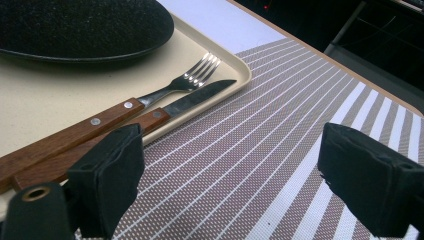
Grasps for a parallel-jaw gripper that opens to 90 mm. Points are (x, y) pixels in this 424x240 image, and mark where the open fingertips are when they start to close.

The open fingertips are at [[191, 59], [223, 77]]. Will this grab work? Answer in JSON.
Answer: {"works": true}

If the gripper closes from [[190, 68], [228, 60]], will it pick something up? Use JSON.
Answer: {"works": false, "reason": "slips"}

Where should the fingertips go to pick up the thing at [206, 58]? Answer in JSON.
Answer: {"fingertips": [[190, 59], [223, 77]]}

